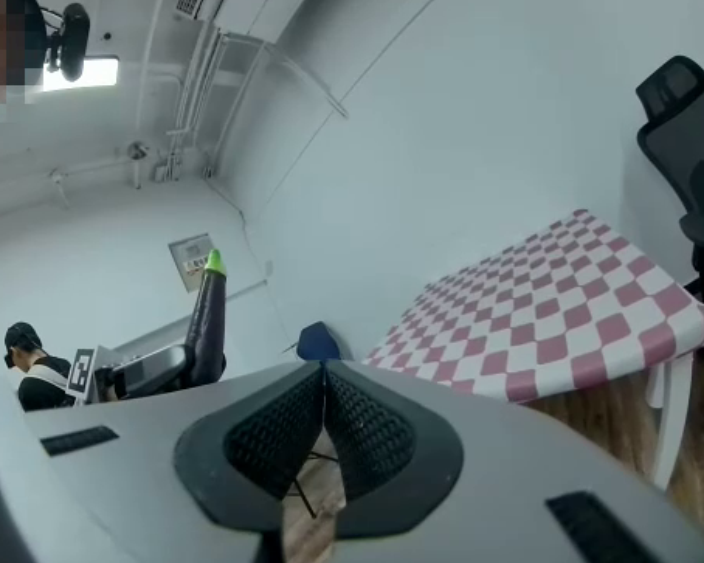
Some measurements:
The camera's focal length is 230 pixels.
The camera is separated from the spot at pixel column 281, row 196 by 6.3 feet.
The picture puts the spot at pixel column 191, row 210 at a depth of 7.1 feet.
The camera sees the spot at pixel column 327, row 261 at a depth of 6.0 feet.
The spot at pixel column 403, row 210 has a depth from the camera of 4.4 feet.
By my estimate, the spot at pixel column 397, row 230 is 4.6 feet from the camera.
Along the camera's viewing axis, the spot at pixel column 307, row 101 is 4.6 feet out.
